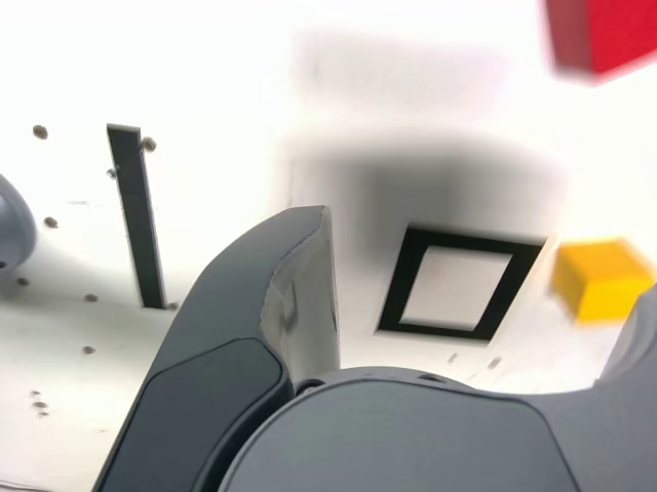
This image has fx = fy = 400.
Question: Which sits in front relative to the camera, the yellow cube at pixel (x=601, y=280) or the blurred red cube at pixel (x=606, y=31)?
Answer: The blurred red cube, I think.

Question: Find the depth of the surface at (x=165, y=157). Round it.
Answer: About 24 centimetres.

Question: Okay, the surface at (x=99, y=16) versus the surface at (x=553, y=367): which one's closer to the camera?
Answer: Should be the surface at (x=99, y=16).

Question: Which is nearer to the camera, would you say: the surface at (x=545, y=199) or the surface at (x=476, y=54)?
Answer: The surface at (x=476, y=54) is nearer.

